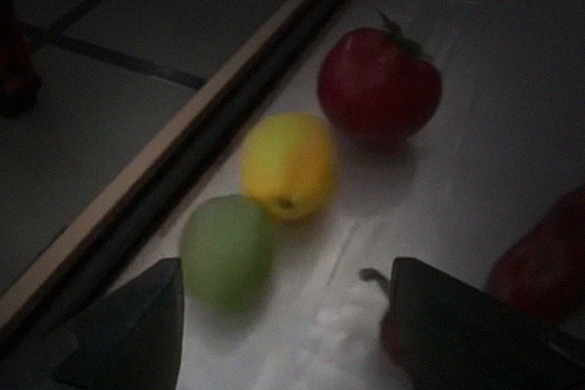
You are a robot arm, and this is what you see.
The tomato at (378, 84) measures 6.7 cm across.
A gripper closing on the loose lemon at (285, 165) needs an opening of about 5.2 cm.
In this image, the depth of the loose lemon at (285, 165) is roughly 26.0 cm.
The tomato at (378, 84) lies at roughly 28.0 cm from the camera.
